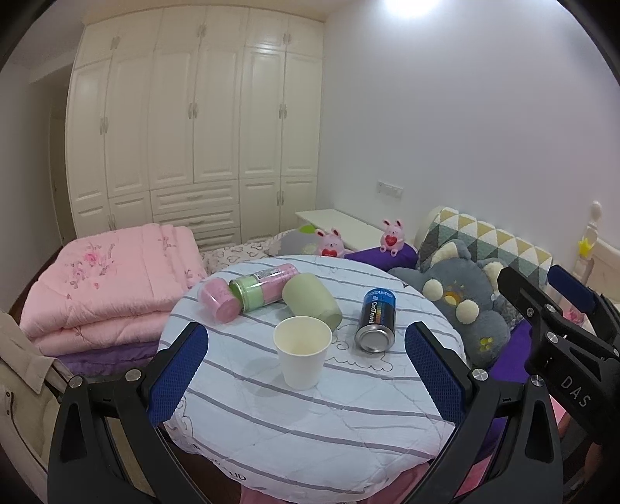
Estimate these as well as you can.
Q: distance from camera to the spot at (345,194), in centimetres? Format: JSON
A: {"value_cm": 196.5}
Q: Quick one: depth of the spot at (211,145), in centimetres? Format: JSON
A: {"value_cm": 172.3}
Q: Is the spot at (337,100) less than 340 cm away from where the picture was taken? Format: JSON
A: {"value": true}
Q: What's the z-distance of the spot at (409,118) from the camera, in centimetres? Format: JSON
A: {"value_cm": 121.8}
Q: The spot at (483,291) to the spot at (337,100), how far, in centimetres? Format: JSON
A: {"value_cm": 187.0}
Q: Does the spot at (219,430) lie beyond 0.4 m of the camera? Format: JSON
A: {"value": false}
